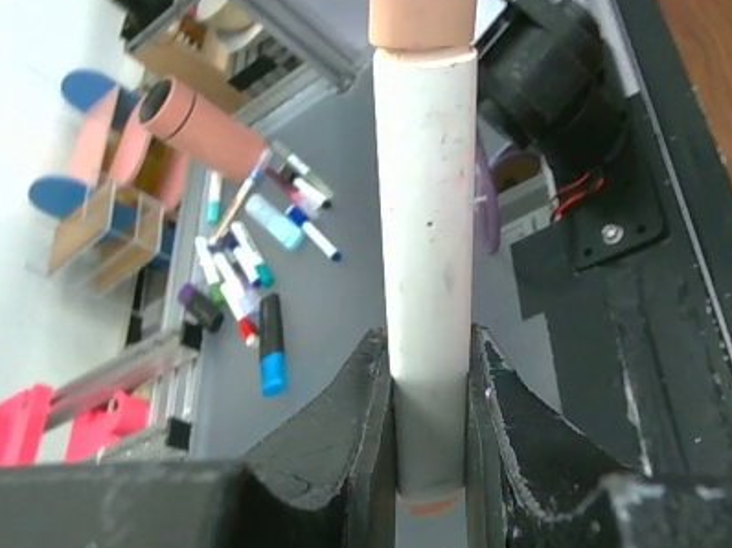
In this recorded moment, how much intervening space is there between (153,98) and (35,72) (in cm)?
223.1

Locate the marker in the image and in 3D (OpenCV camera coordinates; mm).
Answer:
[425,162], at (8, -15, 95)

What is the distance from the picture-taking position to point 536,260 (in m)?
0.52

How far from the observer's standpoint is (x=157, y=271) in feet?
8.57

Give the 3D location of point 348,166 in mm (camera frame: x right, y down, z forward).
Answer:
(-16, -109, 738)

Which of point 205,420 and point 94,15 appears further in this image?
point 94,15

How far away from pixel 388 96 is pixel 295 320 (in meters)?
0.61

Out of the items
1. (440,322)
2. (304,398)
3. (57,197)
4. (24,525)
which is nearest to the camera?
(24,525)

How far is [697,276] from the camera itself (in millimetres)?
435

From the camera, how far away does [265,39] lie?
1108mm

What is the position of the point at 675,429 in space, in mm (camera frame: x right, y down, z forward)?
(179, 90, 405)

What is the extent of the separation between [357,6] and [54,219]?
6.775ft

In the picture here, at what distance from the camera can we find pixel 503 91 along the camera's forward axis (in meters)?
0.42

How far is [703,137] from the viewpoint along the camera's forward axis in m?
0.47

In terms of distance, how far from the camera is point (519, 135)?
45.0 cm

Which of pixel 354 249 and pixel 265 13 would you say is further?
pixel 265 13

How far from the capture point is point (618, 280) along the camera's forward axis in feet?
1.54
